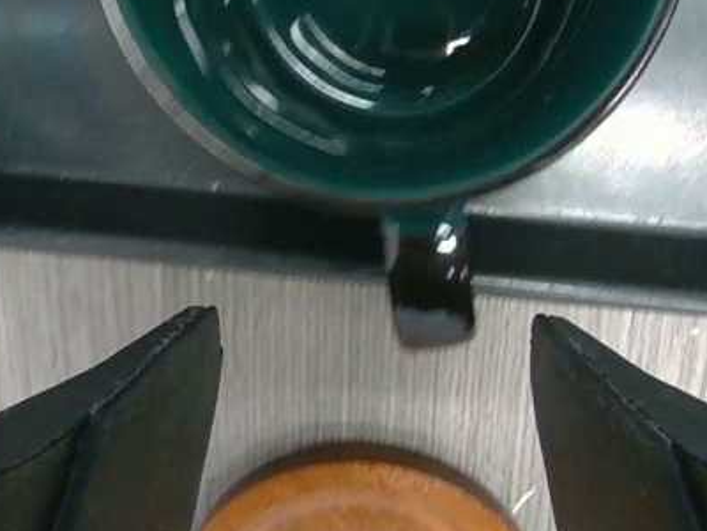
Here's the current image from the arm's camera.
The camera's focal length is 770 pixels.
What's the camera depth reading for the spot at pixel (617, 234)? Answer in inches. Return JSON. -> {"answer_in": 7.9}
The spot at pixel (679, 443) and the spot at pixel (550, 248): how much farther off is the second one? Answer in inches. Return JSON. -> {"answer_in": 4.5}
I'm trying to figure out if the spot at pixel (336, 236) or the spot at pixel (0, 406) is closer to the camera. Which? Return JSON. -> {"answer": "spot at pixel (336, 236)"}
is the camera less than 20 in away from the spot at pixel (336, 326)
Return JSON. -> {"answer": true}
